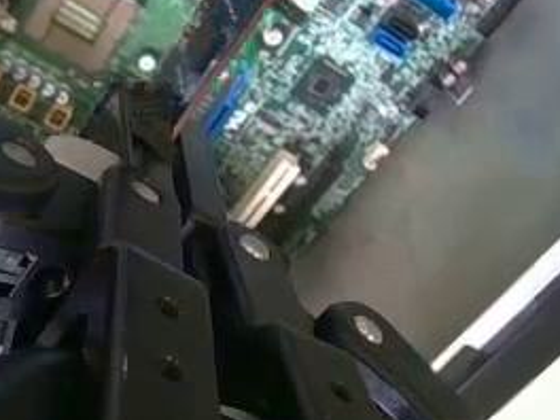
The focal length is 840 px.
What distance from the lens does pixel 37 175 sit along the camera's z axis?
10.9 cm

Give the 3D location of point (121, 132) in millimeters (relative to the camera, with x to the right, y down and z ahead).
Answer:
(-27, -13, 141)

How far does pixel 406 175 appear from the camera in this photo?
39.6 cm

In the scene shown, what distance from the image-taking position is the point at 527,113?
13.60 inches

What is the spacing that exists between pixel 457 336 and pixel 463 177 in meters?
0.095

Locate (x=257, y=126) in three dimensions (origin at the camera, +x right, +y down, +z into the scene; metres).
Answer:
(-0.011, -0.039, 0.395)

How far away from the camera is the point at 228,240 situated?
12.8 centimetres

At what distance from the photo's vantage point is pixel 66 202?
4.56 inches

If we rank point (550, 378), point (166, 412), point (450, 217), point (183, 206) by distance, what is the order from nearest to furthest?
1. point (166, 412)
2. point (183, 206)
3. point (550, 378)
4. point (450, 217)

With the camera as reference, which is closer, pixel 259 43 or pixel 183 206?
pixel 183 206

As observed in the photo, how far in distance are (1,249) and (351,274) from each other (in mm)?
300

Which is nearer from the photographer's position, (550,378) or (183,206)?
(183,206)

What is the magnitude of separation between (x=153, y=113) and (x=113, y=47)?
226 mm

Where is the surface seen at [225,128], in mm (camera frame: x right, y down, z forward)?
(-26, -38, 393)

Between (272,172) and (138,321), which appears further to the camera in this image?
(272,172)

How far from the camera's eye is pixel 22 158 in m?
0.109

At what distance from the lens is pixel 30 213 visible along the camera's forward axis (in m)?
0.108

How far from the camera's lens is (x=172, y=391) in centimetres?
8.0

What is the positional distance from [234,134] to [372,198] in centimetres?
7.2

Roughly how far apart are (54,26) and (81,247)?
0.266 m

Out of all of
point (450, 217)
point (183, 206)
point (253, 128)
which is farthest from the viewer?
point (253, 128)

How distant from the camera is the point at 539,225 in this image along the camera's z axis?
1.016 feet

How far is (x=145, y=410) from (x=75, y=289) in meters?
0.030
